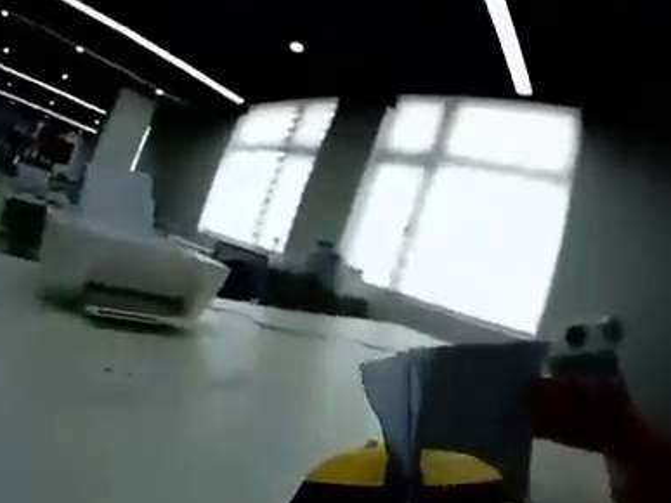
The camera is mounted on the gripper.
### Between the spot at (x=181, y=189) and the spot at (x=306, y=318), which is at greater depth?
spot at (x=181, y=189)

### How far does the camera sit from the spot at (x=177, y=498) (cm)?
22

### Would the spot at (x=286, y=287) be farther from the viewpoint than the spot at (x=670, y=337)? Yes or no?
Yes.

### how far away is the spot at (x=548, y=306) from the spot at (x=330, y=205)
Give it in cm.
210

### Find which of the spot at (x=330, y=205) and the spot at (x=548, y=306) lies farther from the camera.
spot at (x=330, y=205)

